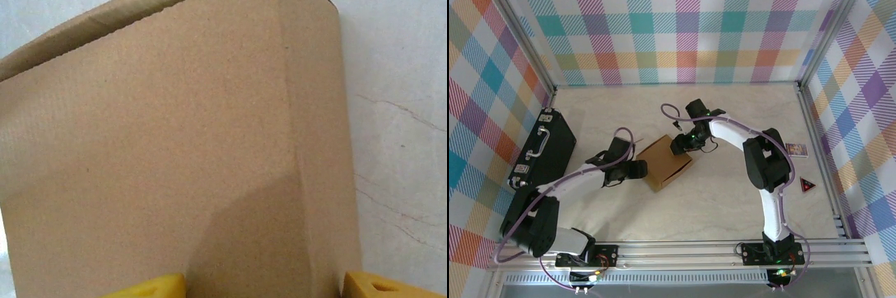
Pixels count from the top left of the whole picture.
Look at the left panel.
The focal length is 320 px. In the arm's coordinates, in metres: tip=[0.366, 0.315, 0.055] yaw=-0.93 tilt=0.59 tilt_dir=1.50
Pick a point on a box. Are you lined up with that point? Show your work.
Box: pixel (181, 135)
Where the gripper would land: (264, 291)
Offset right in the picture ≈ -0.019 m
Offset up in the picture ≈ 0.045 m
Picture right, in the arm's axes = (cos(yaw), sin(yaw)) = (cos(-0.93), sin(-0.93)) = (0.598, -0.802)
Picture up, in the arm's axes = (-sin(yaw), cos(yaw)) = (0.802, 0.598)
Move = offset right × picture right + offset up × picture up = -0.019 × (0.598, -0.802) + 0.045 × (0.802, 0.598) = (0.025, 0.042) m
Target = tip + move = (0.366, 0.315) + (0.025, 0.042) = (0.391, 0.357) m
Length of the move = √(0.025² + 0.042²) = 0.049 m
Lined up (within 0.02 m)? 0.049 ≥ 0.02, so no
